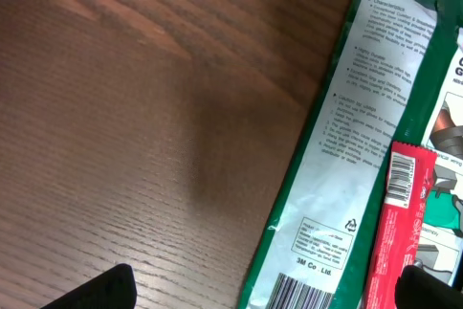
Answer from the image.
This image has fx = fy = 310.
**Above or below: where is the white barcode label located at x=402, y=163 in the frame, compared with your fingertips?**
above

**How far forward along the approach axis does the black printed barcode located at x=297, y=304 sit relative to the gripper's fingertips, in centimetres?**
6.5 centimetres

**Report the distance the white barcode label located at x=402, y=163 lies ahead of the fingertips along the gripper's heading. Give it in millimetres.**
107 millimetres

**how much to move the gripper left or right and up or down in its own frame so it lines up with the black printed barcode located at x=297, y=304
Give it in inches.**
0.9 inches right; 3.3 inches down

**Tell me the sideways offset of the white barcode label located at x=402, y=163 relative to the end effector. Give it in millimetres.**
87 millimetres right

